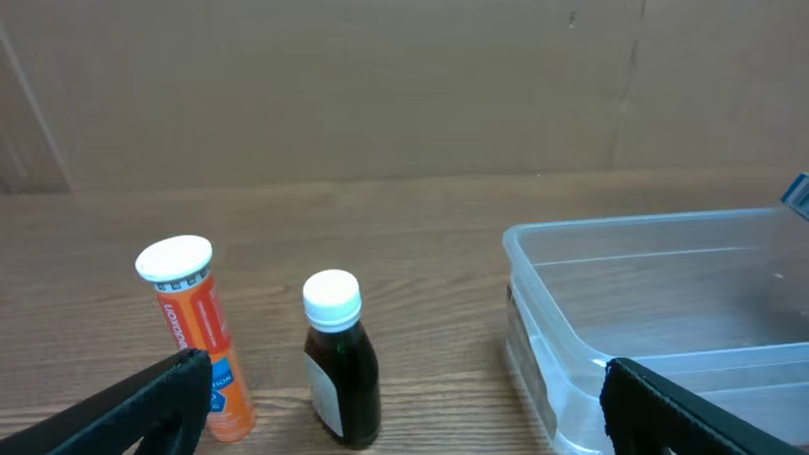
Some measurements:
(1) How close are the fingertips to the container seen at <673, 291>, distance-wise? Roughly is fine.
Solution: about 13 in
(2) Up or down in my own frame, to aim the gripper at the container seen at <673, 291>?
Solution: down
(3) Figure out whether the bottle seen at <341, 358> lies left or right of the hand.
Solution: left
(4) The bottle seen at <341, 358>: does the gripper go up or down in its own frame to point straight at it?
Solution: down
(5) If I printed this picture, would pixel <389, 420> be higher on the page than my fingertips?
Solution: no
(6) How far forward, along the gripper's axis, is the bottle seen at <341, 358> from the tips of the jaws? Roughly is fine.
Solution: about 4 in
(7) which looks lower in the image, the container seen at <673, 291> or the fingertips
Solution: the fingertips
